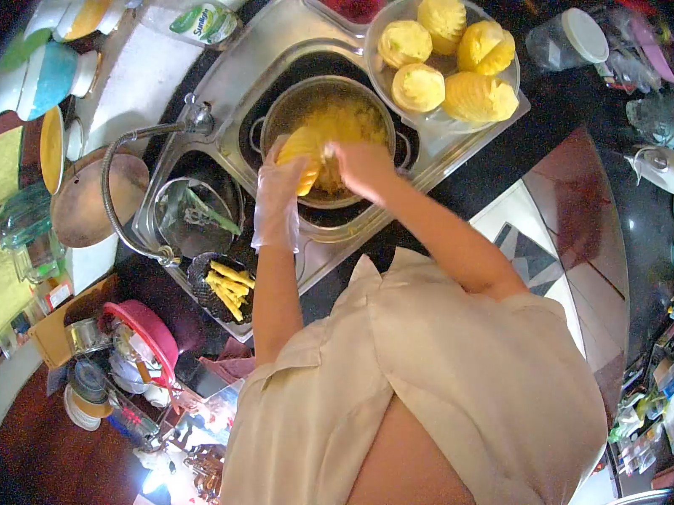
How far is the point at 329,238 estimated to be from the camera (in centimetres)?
50.6

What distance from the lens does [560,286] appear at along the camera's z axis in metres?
1.129

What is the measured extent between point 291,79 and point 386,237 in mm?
360

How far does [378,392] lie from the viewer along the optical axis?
0.197m

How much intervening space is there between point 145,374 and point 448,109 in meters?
1.089

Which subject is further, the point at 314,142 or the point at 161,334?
the point at 161,334

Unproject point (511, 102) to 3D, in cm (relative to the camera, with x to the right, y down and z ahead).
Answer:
(20.6, -18.1, 21.8)

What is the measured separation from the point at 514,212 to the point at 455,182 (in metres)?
0.984

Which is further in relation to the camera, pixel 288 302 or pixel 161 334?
pixel 161 334

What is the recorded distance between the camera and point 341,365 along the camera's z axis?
0.226 m

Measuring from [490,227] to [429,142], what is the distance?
3.152 ft

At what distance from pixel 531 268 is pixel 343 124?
52.15 inches

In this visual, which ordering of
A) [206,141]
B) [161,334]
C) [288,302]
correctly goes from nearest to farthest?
[288,302], [206,141], [161,334]

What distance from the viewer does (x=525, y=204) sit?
1.047 meters

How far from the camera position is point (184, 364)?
891mm

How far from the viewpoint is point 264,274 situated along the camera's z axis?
1.276 feet

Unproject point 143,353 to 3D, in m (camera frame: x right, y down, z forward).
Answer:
(-0.586, 0.297, 0.574)

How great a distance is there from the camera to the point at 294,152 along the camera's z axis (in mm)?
419

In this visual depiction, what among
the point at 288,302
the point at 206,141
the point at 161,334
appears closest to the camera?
the point at 288,302

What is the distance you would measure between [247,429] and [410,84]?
0.413 metres

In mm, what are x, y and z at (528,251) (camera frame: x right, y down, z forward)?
(1054, -10, 1146)

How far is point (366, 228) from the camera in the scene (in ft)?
1.561
